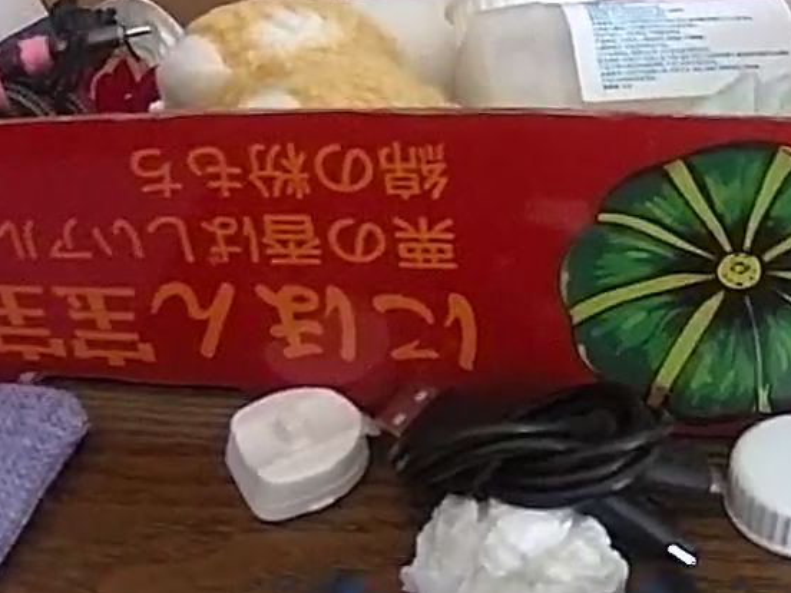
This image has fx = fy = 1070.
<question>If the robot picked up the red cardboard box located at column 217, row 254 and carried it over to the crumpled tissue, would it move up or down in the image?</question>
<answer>down</answer>
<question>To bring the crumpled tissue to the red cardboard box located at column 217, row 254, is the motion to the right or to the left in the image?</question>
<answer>left</answer>
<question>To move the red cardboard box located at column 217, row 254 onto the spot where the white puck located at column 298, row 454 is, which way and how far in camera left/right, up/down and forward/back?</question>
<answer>1.5 centimetres right / 3.7 centimetres down / 0.3 centimetres forward</answer>
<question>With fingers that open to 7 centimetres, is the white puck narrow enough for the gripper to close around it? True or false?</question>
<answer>true</answer>
